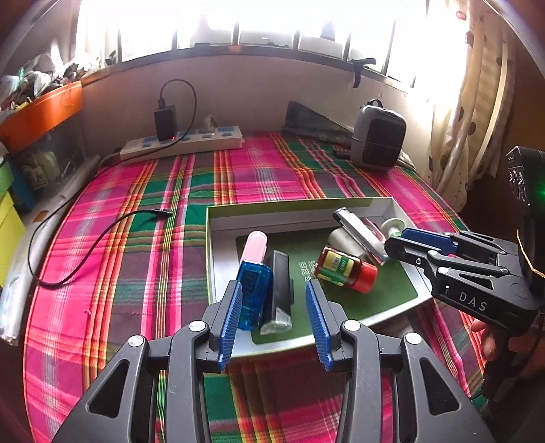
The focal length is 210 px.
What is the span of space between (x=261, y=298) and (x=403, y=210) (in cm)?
29.3

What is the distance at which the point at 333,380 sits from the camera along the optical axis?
13.2cm

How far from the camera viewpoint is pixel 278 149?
408 millimetres

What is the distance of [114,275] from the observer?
0.174 m

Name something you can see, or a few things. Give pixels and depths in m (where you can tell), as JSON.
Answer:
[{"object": "pink tube", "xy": [255, 247], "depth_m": 0.187}, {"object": "shallow white box", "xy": [299, 204], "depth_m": 0.229}, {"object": "power strip", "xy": [184, 145], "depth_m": 0.354}, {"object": "black cable", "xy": [102, 235]}, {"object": "red-capped bottle", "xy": [344, 269], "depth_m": 0.175}, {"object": "black block", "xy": [279, 276], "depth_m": 0.167}]

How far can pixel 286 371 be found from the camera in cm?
13.7

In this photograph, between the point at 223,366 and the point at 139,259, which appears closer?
the point at 223,366

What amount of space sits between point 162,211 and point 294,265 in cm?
17.3

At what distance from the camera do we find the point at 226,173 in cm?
31.5

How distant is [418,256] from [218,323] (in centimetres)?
14.5

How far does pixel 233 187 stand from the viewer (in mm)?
292

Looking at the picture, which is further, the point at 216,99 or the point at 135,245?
the point at 216,99

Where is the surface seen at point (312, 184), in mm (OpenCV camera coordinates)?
(64, -75, 322)

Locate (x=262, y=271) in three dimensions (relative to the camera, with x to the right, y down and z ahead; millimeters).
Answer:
(-8, 30, 157)

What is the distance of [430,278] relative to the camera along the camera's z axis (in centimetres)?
11.0

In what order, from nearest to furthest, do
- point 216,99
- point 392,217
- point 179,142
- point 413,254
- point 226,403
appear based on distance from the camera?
point 226,403
point 413,254
point 392,217
point 179,142
point 216,99

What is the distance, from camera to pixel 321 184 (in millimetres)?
323

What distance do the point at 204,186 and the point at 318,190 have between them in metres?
0.171
